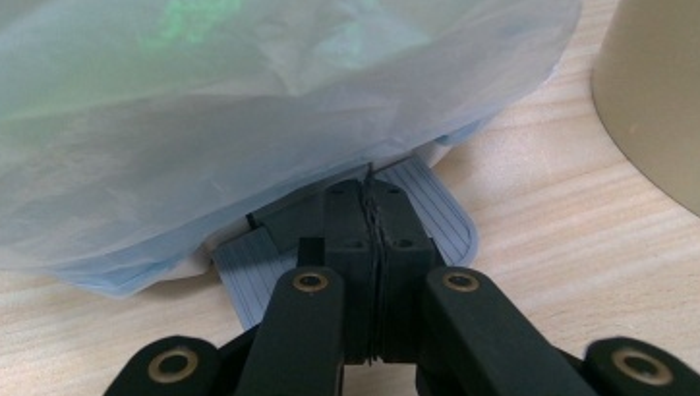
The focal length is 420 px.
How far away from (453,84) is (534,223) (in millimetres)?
67

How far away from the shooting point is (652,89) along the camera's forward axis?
0.125 metres

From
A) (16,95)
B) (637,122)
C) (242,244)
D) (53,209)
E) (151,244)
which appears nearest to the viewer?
(16,95)

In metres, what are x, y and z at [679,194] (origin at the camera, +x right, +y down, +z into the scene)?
(0.100, -0.001, 0.133)

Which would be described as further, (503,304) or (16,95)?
(503,304)

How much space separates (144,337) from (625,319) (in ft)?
0.412

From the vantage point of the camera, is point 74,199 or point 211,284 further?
point 211,284

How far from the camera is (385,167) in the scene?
0.123 meters

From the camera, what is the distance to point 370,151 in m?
0.099

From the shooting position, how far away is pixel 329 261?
0.255 feet

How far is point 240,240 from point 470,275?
0.066 metres

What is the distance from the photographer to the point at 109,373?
0.335 ft

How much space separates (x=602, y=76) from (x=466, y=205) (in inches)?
2.84

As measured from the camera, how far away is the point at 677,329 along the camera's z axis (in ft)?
0.361

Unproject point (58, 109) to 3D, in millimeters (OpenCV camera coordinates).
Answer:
(-27, -8, 37)

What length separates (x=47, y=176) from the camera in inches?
2.13

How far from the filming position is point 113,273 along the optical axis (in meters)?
0.091

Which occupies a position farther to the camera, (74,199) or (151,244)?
(151,244)

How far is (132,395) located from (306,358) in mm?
22

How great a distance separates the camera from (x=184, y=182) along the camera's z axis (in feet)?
0.241

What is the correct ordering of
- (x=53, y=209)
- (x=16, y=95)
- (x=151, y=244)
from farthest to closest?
(x=151, y=244)
(x=53, y=209)
(x=16, y=95)

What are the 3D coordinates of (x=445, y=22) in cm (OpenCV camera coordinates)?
(0.9, -1.6, 3.9)

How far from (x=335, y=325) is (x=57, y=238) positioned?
4.8 centimetres
